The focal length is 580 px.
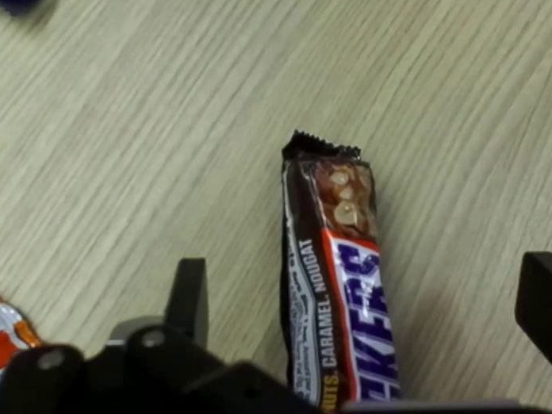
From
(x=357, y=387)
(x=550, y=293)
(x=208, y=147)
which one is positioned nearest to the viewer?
(x=550, y=293)

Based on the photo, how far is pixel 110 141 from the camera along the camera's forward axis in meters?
0.218

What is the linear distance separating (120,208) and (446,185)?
118 mm

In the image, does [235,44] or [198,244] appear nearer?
[198,244]

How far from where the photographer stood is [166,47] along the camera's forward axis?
0.752 feet

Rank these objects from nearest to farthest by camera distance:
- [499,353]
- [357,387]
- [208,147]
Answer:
1. [357,387]
2. [499,353]
3. [208,147]

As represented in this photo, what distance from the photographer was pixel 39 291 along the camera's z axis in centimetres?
20.1

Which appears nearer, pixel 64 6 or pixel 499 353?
pixel 499 353

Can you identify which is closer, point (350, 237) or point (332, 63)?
point (350, 237)

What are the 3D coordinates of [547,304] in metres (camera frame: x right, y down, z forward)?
(0.067, 0.024, 0.146)

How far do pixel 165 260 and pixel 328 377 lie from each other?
73mm

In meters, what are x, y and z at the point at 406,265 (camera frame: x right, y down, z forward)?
(0.045, 0.020, 0.205)

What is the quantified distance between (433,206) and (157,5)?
13.4 cm

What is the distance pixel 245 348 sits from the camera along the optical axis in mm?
196

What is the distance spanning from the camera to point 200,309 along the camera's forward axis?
135mm

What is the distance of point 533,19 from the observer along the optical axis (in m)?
0.231

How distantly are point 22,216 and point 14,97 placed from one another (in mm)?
49

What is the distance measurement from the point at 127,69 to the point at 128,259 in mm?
76

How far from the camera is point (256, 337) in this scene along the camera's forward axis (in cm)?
19.8

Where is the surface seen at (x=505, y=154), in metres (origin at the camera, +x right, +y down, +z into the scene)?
(0.083, -0.019, 0.215)

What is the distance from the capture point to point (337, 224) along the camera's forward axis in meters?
0.178

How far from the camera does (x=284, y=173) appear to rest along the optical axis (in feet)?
0.642

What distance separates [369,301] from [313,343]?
2.0 cm
